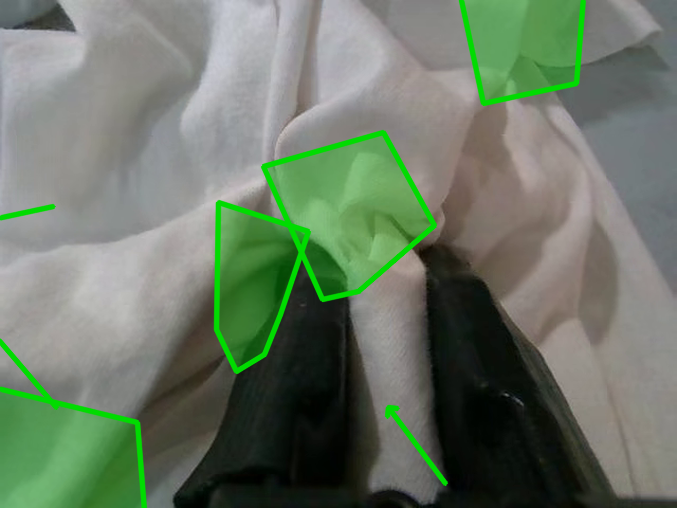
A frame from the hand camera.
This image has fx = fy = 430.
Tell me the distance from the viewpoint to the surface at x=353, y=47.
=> Roughly 8.0cm.
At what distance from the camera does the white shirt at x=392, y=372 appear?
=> Roughly 6.1cm.
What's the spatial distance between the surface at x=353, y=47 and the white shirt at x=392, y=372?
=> Roughly 5.8cm.
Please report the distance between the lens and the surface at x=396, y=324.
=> Roughly 6.5cm.
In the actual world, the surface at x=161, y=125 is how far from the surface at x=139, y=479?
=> Roughly 7.0cm.
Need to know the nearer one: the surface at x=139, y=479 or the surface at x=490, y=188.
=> The surface at x=139, y=479.
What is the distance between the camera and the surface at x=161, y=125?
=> Roughly 9.6cm.
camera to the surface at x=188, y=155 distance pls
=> Roughly 9.3cm.
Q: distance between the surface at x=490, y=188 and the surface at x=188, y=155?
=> Roughly 6.6cm.
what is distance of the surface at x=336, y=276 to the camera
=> Roughly 7.4cm.
